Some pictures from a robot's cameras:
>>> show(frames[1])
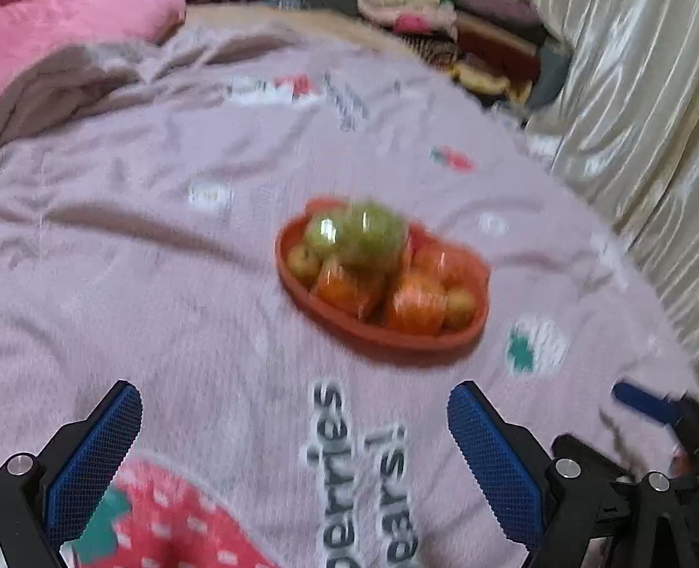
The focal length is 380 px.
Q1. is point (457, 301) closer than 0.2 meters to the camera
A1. No.

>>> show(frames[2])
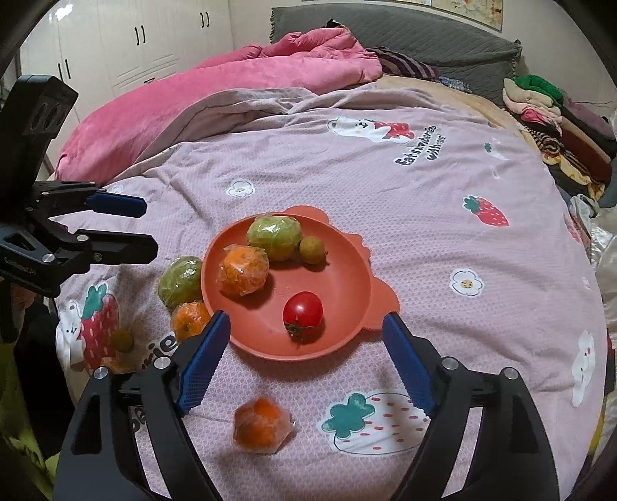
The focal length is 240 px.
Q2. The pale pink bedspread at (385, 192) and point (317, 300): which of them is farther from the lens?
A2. pale pink bedspread at (385, 192)

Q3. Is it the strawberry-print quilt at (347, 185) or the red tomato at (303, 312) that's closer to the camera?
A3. red tomato

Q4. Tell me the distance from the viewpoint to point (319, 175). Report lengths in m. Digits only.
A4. 0.290

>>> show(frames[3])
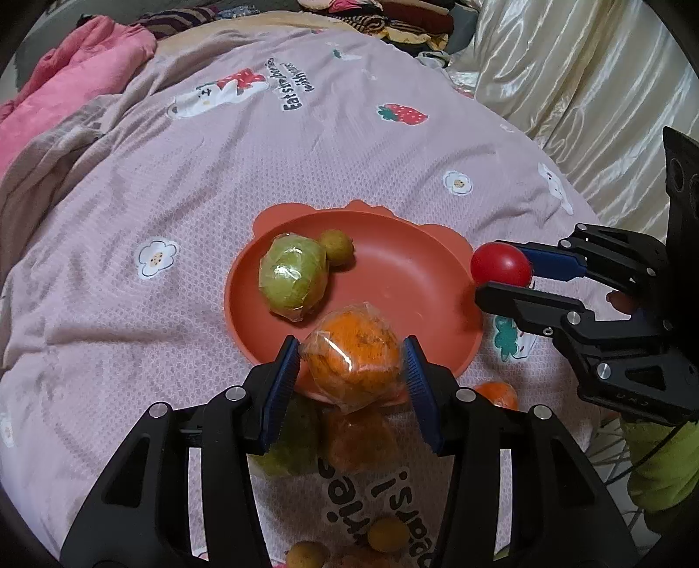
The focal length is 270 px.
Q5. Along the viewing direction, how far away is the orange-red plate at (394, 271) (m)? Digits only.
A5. 0.190

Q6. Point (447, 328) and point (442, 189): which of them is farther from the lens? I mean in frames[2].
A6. point (442, 189)

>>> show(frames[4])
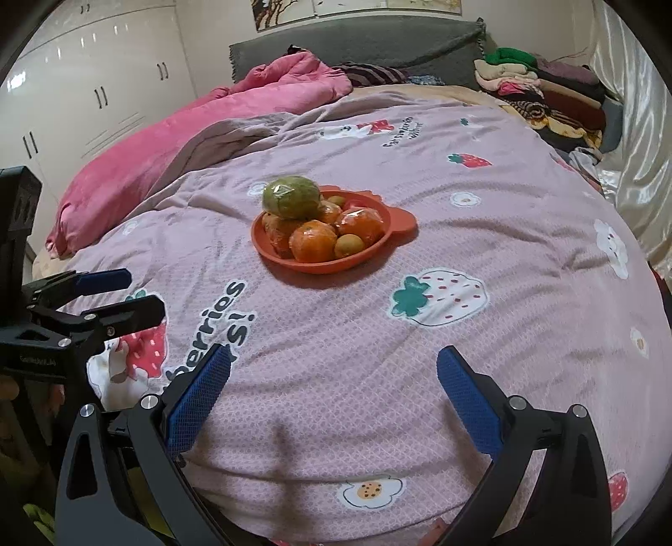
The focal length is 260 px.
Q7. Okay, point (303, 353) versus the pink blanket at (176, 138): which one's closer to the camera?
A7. point (303, 353)

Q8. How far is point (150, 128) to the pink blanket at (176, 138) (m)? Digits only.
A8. 0.141

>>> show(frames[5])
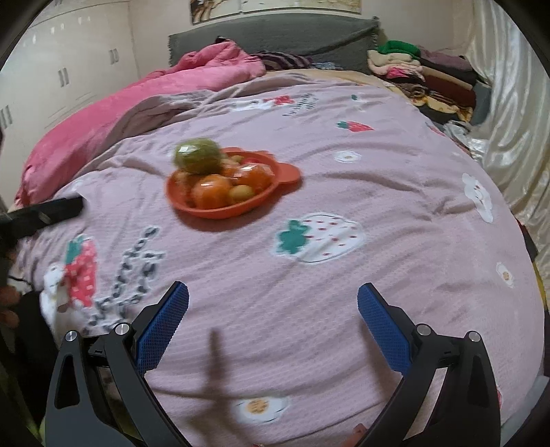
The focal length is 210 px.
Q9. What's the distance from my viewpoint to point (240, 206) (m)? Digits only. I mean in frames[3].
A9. 0.192

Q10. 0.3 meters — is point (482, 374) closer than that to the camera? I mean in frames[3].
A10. Yes.

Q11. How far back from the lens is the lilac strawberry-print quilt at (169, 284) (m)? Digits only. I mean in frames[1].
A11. 0.214

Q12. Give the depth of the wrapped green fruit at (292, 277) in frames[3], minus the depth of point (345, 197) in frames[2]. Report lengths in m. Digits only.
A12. -0.122

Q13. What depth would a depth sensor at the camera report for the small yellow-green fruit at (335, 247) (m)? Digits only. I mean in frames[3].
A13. 0.176

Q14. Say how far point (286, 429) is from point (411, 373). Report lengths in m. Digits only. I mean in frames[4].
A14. 0.085

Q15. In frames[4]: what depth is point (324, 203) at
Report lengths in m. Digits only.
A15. 0.252

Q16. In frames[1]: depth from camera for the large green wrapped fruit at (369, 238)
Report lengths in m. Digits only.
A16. 0.215

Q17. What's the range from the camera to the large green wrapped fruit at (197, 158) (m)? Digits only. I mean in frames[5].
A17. 0.207

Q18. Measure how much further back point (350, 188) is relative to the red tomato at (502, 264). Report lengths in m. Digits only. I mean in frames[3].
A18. 0.106

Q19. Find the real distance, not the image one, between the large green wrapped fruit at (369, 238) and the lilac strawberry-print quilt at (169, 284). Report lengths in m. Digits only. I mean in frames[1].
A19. 0.125

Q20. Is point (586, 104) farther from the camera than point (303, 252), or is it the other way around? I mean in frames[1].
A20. point (586, 104)

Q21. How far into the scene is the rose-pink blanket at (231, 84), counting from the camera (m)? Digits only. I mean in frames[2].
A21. 0.411

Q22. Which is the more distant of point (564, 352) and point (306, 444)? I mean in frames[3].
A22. point (306, 444)

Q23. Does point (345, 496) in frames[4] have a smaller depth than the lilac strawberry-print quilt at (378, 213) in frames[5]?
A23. Yes.

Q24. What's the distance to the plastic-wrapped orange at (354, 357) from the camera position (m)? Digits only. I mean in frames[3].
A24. 0.098

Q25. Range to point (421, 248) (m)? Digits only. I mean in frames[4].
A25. 0.214

